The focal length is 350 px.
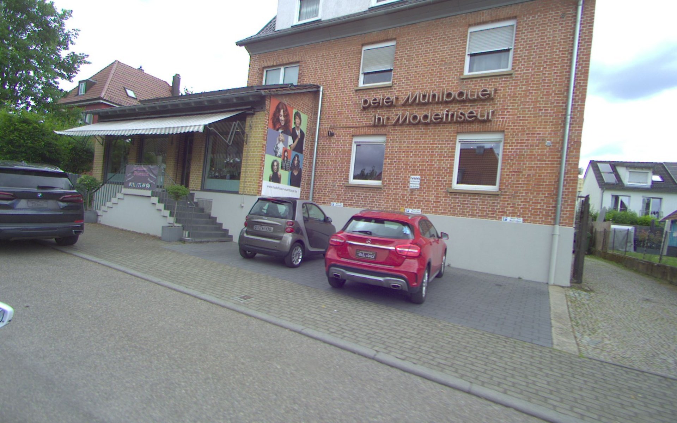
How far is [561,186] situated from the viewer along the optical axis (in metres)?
8.84

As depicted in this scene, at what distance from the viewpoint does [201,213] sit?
1172 cm

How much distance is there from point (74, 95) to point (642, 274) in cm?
4046

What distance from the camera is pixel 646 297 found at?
27.9ft

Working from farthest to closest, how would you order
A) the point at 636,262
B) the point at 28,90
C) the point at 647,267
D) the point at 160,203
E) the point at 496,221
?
the point at 28,90 → the point at 636,262 → the point at 647,267 → the point at 160,203 → the point at 496,221

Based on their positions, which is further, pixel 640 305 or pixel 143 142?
pixel 143 142

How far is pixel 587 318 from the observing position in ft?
20.8

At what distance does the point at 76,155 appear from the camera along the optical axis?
17599mm

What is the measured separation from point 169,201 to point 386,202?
6.97 meters

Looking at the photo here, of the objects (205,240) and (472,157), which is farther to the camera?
(472,157)

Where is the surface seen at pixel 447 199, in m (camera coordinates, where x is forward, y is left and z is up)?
(10.39, -3.21, 0.62)

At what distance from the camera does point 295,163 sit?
12279 mm

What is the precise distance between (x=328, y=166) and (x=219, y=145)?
428 centimetres

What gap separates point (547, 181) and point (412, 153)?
3.81m

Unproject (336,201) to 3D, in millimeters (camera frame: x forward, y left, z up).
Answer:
(12275, 113, 666)

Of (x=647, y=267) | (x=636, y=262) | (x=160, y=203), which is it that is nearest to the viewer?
(x=160, y=203)

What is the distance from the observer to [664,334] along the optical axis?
5773 mm

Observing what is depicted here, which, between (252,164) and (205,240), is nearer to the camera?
(205,240)

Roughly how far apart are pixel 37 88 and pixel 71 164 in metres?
11.6

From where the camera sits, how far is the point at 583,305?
7130mm

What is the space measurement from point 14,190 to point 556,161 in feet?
39.4

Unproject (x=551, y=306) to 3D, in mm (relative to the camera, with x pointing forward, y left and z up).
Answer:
(6707, -4075, -1577)

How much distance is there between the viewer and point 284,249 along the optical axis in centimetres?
774
